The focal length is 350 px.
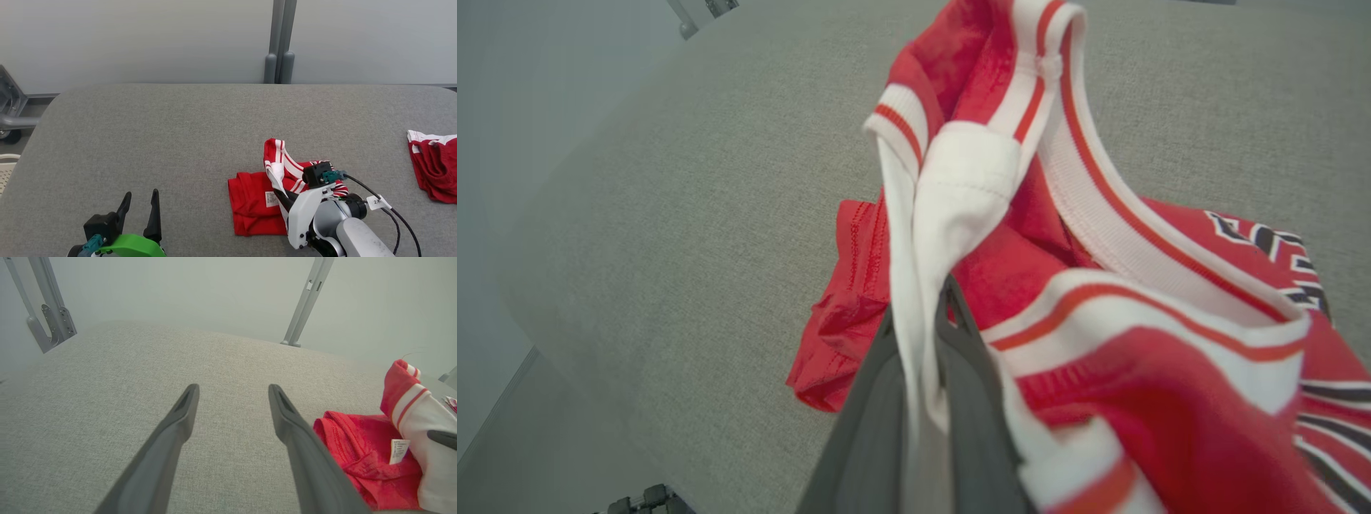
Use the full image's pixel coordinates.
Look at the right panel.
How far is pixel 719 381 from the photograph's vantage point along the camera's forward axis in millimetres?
200

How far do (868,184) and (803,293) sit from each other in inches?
3.23

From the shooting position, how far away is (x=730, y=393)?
0.195m

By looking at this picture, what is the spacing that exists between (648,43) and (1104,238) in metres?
0.950

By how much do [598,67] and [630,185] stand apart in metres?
0.561

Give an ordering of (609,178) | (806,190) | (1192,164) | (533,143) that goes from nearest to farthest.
(1192,164) < (806,190) < (609,178) < (533,143)

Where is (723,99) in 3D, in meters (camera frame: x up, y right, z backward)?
(0.148, -0.180, -0.328)

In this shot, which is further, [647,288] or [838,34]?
[838,34]

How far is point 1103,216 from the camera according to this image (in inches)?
5.68

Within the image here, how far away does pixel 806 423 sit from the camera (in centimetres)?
17.5

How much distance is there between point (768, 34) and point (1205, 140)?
16.09 inches

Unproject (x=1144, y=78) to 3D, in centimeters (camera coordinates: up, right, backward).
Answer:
(11.8, 15.3, -22.7)

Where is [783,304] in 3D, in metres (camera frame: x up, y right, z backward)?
(-0.029, -0.077, -0.208)

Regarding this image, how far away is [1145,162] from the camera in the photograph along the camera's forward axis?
0.634 ft

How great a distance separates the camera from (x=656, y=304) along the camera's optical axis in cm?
23.8

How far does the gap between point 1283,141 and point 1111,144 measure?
0.082 metres

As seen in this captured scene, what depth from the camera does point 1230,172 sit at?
0.173 m

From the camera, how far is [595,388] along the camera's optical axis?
0.766 feet

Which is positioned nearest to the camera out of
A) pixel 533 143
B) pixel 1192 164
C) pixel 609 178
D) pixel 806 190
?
pixel 1192 164

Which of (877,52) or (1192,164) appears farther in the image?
(877,52)

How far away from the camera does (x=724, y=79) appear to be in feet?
1.132

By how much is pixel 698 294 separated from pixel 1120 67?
0.324 metres
